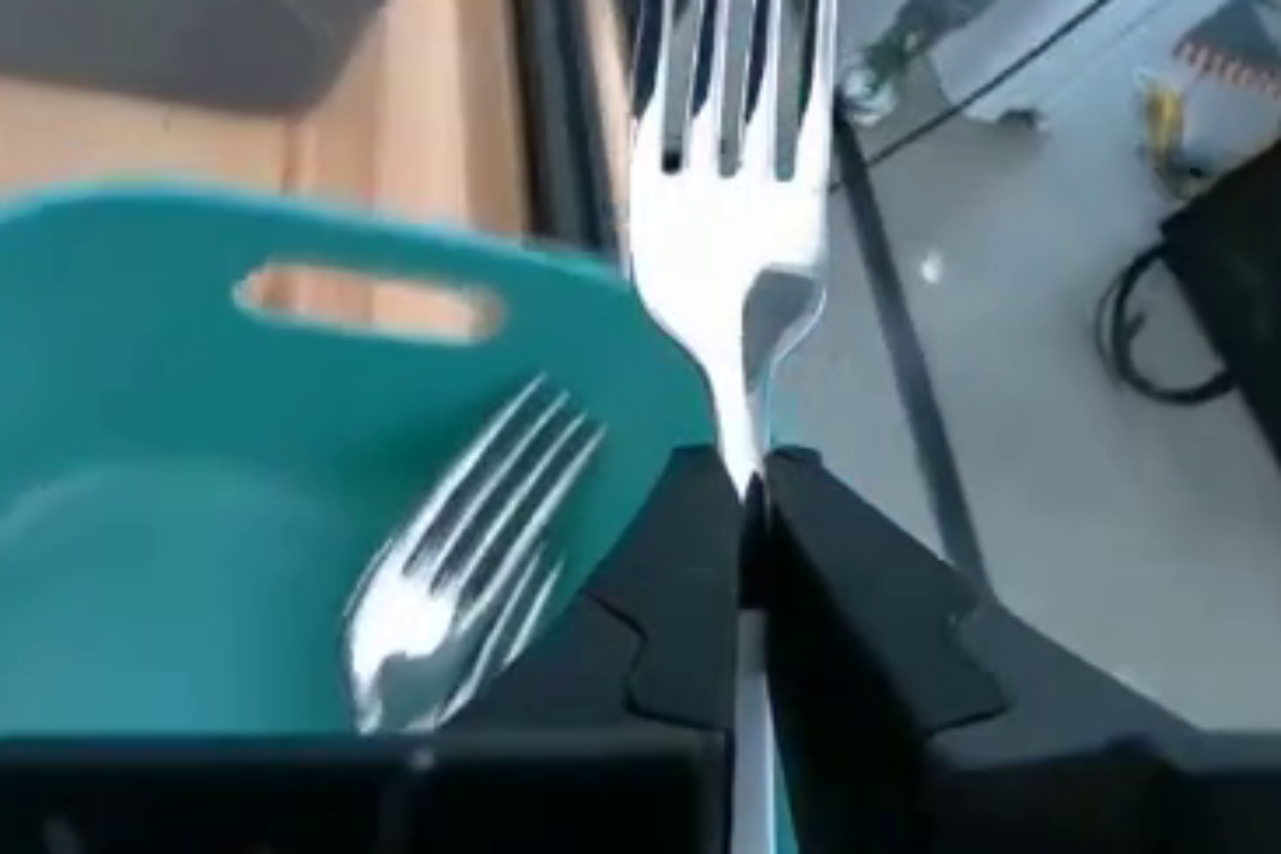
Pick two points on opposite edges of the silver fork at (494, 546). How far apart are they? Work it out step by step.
Actual size ~ 7.0 cm
Edges: (353, 716), (595, 425)
Size in the image = sqrt((595 - 353)**2 + (716 - 425)**2) = 378 px
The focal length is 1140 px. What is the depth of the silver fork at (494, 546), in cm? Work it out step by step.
Distance from the camera = focal length * actual size / size in the image = 1140 * 7.0 / 378 = 21.1 cm
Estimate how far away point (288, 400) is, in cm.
21.1
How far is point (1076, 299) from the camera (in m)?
1.978
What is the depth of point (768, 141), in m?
0.118
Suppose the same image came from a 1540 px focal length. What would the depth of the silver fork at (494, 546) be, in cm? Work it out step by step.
Distance from the camera = focal length * actual size / size in the image = 1540 * 7.0 / 378 = 28.5 cm
